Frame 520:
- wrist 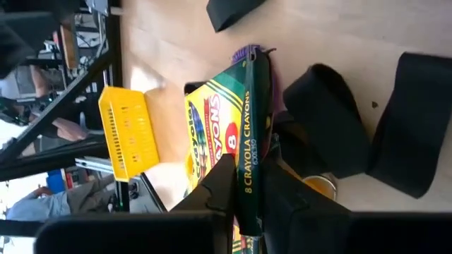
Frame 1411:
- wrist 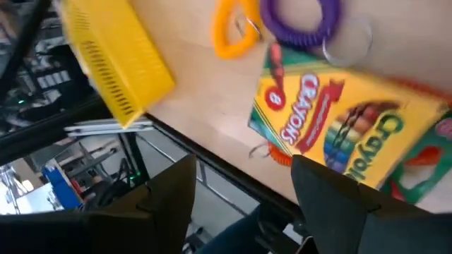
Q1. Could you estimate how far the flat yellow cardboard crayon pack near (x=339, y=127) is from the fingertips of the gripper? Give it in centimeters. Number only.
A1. 6

